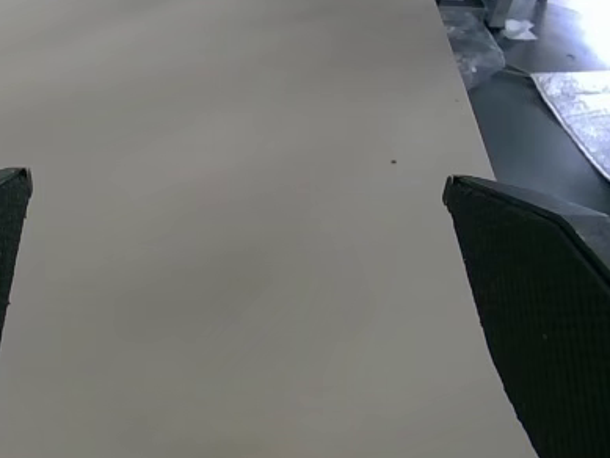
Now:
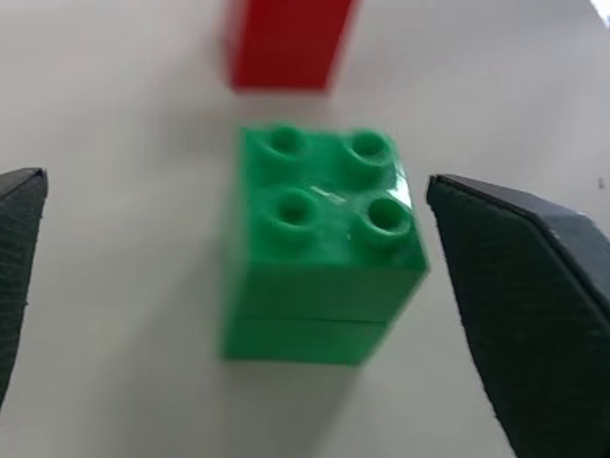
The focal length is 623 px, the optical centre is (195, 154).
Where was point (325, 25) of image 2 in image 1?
moved
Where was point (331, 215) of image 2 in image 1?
moved
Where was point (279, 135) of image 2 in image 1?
moved
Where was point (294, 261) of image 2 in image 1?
moved
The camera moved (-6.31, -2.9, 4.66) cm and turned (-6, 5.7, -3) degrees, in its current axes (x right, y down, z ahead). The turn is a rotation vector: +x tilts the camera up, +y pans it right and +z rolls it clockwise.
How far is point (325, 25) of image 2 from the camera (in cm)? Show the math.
Match in image 1: it moved, so can't triangulate
Estimated depth ~ 18.0 cm
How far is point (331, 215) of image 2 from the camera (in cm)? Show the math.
Match in image 1: it moved, so can't triangulate
Estimated depth ~ 11.8 cm
